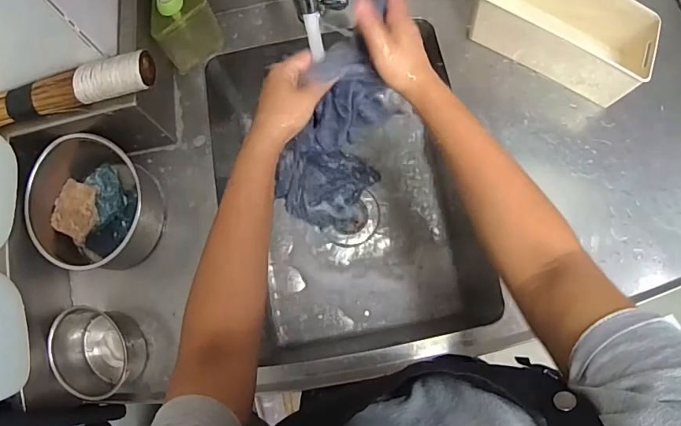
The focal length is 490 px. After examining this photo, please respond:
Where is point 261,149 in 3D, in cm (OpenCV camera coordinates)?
(-7.8, -6.1, 47.0)

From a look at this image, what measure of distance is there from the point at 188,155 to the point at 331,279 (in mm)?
353

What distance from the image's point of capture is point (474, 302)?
2.490 ft

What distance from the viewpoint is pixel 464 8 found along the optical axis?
0.704 m

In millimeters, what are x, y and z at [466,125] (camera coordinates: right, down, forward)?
(116, -79, 432)

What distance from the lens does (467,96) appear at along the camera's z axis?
0.661 metres

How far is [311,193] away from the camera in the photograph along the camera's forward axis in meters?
0.901

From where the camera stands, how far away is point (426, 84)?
45.3cm

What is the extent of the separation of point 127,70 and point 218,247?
0.228 metres

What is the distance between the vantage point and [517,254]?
0.386 metres

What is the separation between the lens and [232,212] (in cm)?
44.8

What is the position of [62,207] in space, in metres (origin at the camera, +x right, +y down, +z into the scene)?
(-0.396, 0.001, 0.612)

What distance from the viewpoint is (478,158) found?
421mm

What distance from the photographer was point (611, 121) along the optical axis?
0.655 m
